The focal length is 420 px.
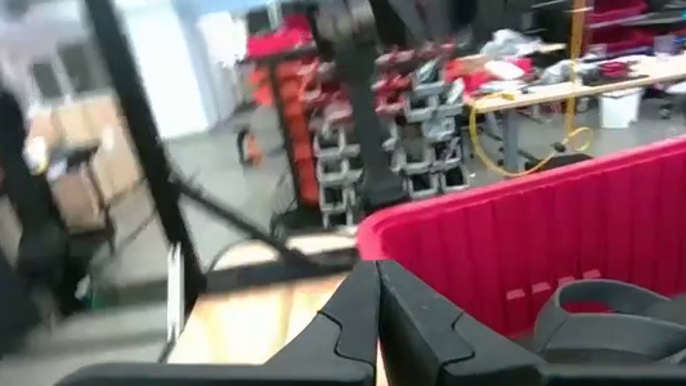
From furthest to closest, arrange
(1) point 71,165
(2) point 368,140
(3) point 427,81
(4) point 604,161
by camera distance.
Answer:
(1) point 71,165 > (3) point 427,81 > (2) point 368,140 > (4) point 604,161

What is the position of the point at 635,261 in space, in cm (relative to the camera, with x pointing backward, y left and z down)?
(-50.0, -35.2, 8.3)

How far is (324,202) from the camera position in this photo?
95.78 inches

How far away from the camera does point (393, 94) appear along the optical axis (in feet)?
7.223

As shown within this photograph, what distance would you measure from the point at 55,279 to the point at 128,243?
267.2 centimetres

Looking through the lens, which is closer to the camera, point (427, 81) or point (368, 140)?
point (368, 140)

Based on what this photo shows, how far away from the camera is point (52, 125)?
10.089 ft

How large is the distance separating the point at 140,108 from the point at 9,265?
223.7 cm

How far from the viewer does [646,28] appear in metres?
3.684

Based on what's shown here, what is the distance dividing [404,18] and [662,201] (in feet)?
1.294

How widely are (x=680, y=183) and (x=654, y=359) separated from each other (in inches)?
10.59

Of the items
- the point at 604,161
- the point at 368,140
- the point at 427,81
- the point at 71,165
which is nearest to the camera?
the point at 604,161

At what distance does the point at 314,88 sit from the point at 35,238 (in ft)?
5.892

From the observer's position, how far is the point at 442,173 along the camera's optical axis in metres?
2.318

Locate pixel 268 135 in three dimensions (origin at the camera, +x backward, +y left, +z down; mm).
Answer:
(-2724, 491, -374)

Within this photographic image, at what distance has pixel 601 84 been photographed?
2.175 metres

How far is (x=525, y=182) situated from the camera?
18.11 inches

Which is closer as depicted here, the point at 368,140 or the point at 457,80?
the point at 368,140

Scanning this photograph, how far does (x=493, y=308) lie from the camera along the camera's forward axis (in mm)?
502

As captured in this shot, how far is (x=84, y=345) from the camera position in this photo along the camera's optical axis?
2087 mm

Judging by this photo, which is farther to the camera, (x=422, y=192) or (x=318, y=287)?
(x=422, y=192)

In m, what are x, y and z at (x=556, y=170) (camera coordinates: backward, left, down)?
(-0.465, -0.237, -0.025)

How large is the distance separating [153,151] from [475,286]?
51.6 cm
